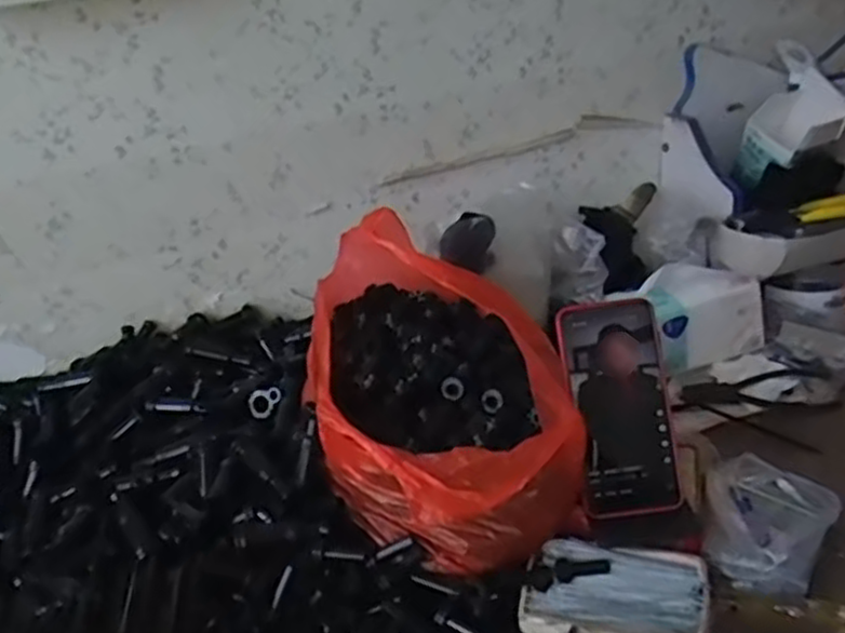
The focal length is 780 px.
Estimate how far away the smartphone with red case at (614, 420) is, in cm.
60.1
